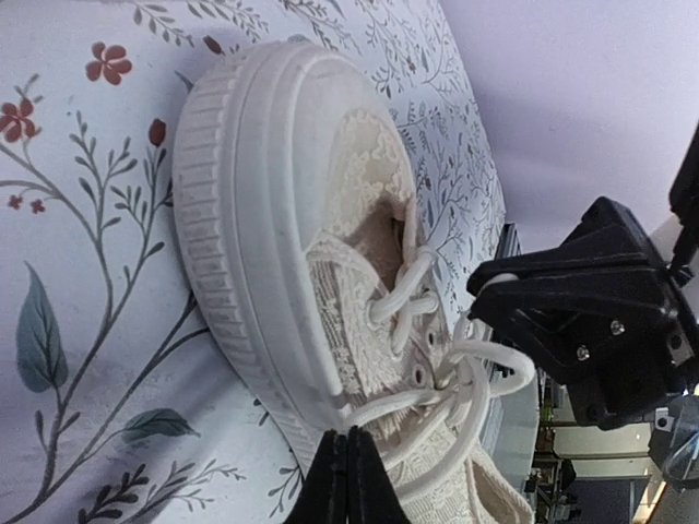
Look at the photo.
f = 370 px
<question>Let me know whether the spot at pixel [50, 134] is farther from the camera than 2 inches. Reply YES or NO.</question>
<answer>YES</answer>
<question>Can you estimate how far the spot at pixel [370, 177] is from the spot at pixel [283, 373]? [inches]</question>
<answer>Around 2.9 inches</answer>
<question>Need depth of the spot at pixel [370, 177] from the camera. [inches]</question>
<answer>Around 5.3 inches</answer>
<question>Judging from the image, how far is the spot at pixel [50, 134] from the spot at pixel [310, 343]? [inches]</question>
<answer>Around 3.7 inches</answer>
